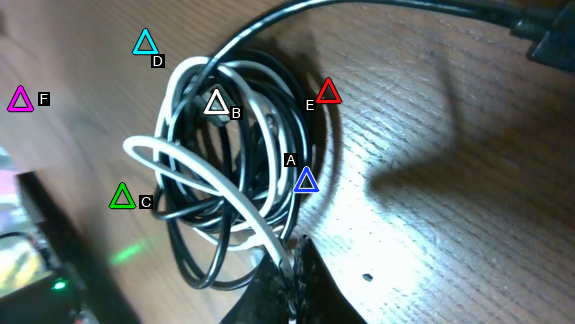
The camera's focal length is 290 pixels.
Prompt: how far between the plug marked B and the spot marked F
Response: approx 397mm

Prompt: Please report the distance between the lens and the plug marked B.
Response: Roughly 114mm.

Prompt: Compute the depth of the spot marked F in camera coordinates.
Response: 362mm, roughly.

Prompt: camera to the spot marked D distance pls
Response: Close to 173mm.

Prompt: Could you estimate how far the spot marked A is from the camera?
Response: The camera is 124mm from the spot marked A.

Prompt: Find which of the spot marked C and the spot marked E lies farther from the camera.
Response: The more distant is the spot marked C.

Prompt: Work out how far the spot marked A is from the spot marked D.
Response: It's about 131mm.

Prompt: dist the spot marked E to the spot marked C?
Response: Looks like 217mm.

